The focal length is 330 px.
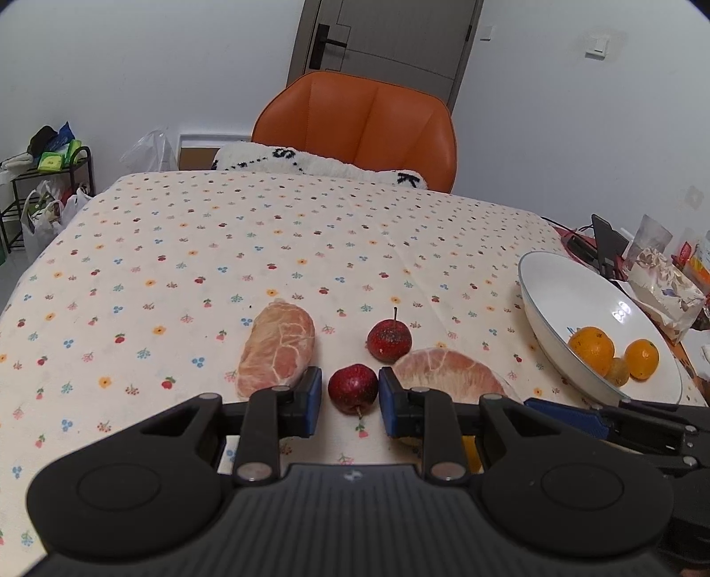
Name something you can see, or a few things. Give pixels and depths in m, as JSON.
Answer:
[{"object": "orange chair", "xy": [360, 124], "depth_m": 0.723}, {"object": "peeled pomelo segment", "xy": [278, 351], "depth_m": 0.157}, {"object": "small red fruit", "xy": [353, 389], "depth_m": 0.151}]

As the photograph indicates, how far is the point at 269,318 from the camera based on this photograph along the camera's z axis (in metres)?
0.18

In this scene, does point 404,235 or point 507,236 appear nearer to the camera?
point 404,235

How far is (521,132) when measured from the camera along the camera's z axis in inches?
43.94

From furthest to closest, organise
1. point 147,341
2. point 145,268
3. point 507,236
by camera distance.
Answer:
1. point 507,236
2. point 145,268
3. point 147,341

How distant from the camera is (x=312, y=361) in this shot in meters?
0.18

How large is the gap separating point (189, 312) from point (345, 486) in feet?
0.56

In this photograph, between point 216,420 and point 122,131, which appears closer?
point 216,420

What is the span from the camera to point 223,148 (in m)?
0.66

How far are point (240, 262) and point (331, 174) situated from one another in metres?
0.48

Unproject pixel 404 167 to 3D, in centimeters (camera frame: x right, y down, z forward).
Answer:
(11.8, -29.5, 70.7)

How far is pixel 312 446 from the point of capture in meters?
0.14

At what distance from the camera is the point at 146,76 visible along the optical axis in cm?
105.2

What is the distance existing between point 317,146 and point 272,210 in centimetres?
49.4

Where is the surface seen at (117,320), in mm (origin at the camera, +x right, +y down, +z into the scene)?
(-146, 14, 168)

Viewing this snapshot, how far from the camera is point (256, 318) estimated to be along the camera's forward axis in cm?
19.1

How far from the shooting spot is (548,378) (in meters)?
0.21

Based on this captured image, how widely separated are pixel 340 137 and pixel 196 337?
2.269 ft
